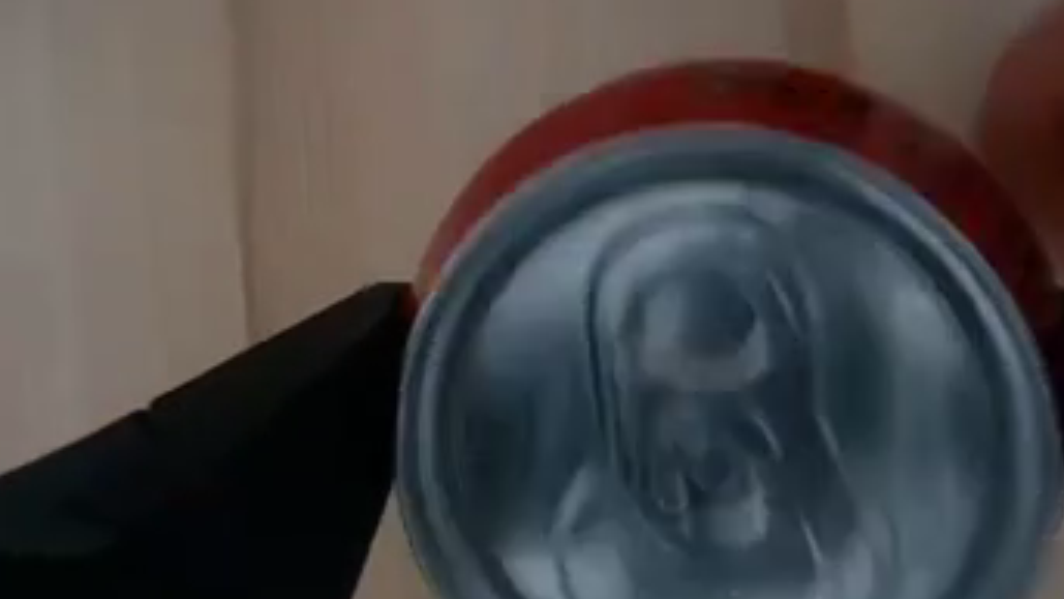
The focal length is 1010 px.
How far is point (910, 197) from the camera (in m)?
0.084
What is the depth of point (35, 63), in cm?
23.4
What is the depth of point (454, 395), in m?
0.089
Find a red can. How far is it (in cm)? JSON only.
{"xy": [727, 411], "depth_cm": 8.7}
